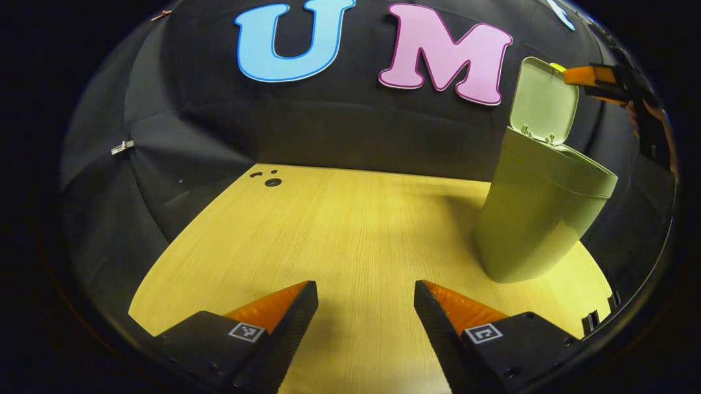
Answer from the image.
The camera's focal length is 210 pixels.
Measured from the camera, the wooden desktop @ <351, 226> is 18.1 inches away.
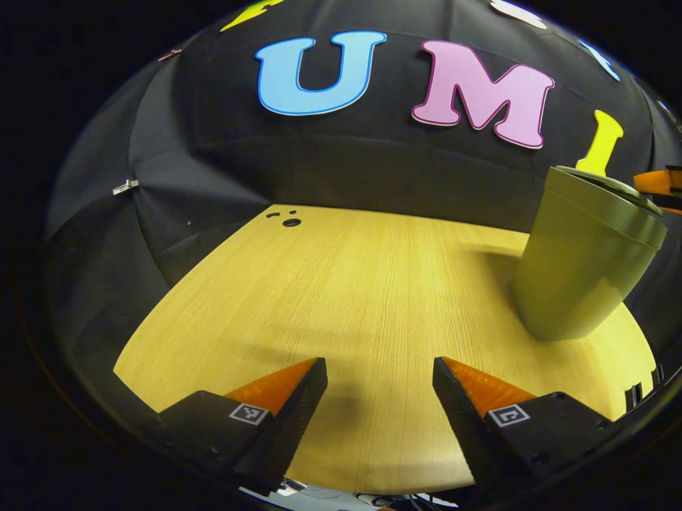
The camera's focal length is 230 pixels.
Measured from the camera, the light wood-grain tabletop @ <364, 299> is 15.1 inches away.
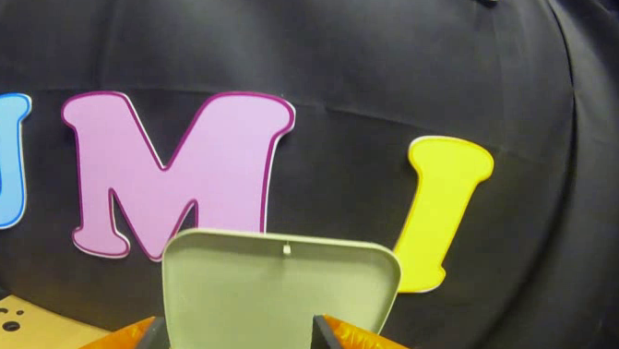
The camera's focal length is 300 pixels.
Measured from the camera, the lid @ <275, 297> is 8.2 inches away.
